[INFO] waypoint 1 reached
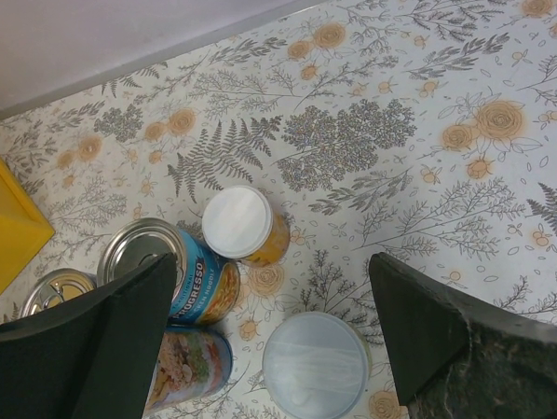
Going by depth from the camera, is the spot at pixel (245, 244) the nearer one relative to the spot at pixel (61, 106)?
yep
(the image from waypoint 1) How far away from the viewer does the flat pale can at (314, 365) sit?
about 10.1 inches
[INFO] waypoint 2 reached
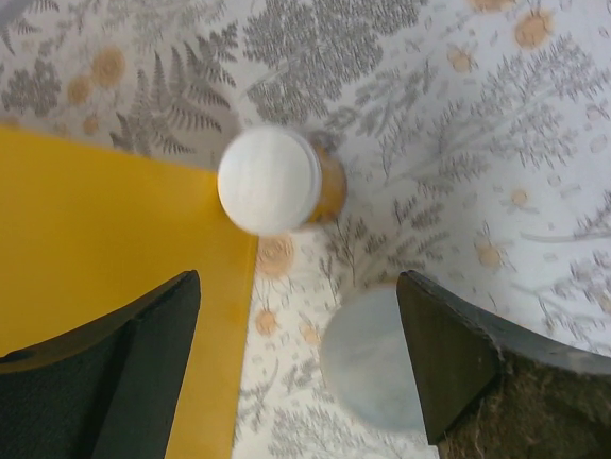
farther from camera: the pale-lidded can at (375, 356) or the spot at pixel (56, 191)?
the pale-lidded can at (375, 356)
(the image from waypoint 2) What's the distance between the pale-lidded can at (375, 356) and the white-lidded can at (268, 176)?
about 4.6 inches
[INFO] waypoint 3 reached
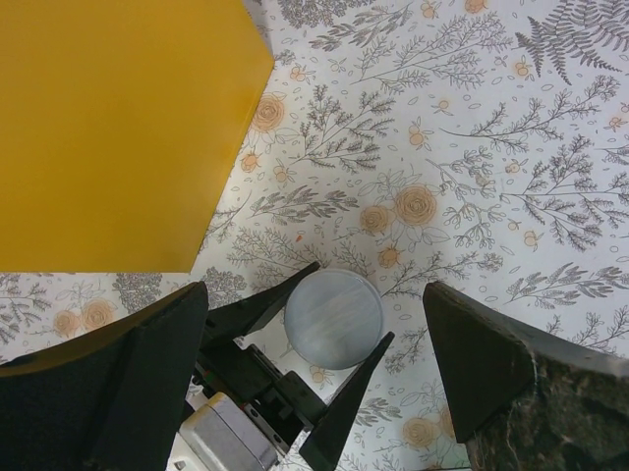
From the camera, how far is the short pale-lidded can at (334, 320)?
about 11.4 inches
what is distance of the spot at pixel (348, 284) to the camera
about 11.4 inches
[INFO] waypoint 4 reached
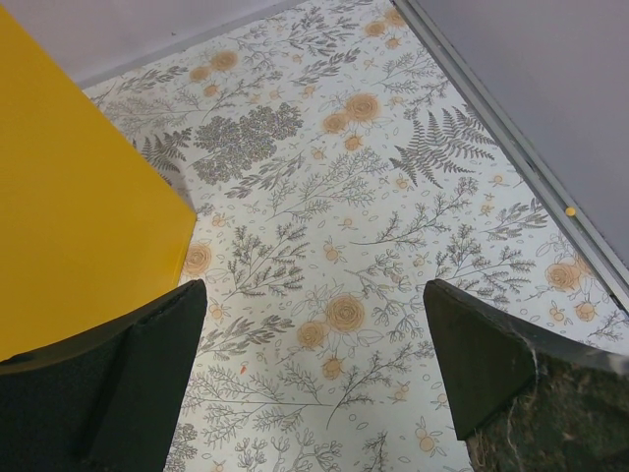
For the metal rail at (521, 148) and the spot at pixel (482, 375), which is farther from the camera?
the metal rail at (521, 148)
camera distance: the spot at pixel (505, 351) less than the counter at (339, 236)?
yep
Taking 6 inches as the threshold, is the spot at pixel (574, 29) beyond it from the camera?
yep
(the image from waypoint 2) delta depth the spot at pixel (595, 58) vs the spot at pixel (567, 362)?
about 7.2 inches
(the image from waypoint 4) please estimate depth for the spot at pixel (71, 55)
about 21.8 inches
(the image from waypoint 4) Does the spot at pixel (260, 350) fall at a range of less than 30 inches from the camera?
yep
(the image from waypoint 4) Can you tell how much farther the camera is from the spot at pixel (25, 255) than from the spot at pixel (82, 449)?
about 6.6 inches
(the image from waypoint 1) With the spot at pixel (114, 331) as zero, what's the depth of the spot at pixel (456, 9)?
about 12.7 inches
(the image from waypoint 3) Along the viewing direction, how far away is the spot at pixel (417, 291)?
about 14.3 inches
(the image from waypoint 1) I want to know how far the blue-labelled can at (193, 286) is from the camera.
about 11.5 inches
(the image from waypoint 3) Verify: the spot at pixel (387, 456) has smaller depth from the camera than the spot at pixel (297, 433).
nope
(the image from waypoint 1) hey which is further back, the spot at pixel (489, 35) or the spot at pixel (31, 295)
the spot at pixel (489, 35)
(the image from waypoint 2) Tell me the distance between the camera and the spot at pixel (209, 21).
about 13.6 inches
